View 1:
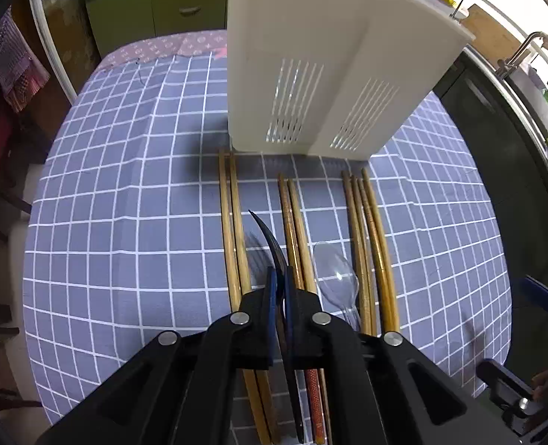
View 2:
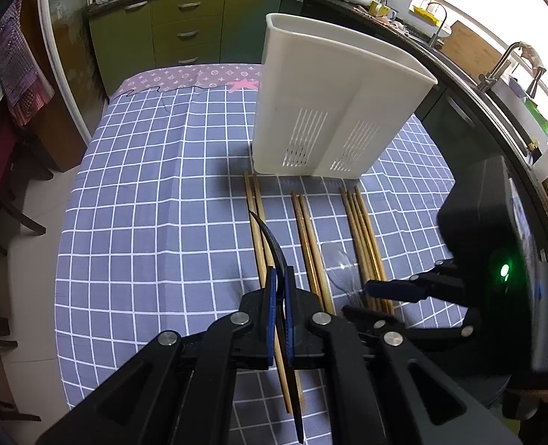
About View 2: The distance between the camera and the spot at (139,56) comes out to 39.8 inches.
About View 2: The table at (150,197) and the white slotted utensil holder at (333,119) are 7.6 inches apart.
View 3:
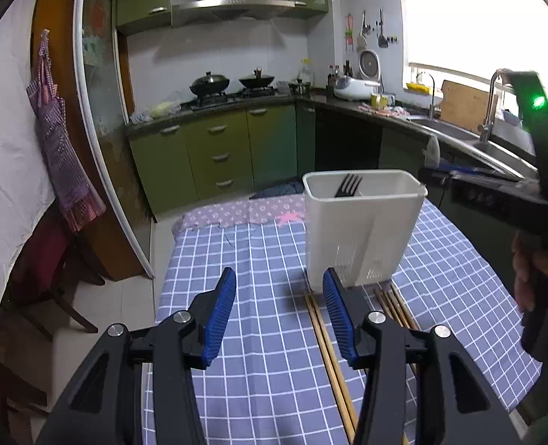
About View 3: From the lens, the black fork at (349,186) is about 10.8 inches away.
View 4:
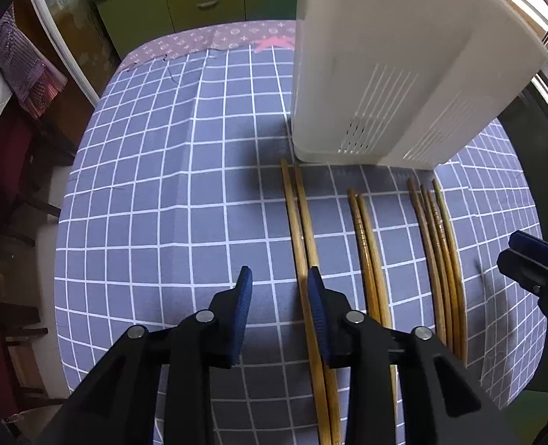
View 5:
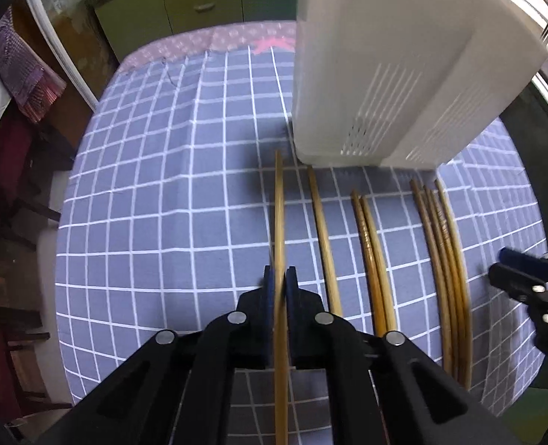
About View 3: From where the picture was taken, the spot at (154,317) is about 40.6 inches away.
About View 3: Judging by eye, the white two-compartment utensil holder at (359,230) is 9.6 inches from the camera.
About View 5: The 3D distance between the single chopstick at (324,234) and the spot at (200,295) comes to 3.5 inches.
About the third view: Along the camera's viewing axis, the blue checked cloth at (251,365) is 9.2 inches out.
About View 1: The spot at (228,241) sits 6.3 inches from the camera.
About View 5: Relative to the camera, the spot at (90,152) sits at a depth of 6.8 inches.
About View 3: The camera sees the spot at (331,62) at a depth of 64.4 inches.
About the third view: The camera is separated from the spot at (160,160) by 57.5 inches.
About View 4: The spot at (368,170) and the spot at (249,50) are 7.9 inches apart.
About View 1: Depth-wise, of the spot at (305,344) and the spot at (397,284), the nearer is the spot at (305,344).
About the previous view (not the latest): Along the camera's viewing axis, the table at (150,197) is 6.2 inches out.
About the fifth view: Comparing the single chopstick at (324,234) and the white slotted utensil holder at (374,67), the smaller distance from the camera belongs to the white slotted utensil holder.
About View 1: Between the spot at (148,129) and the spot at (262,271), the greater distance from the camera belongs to the spot at (148,129).
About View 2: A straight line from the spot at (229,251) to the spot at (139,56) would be 63.6 inches long.
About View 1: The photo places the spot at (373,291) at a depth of 6.3 inches.
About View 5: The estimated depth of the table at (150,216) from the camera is 6.0 inches.
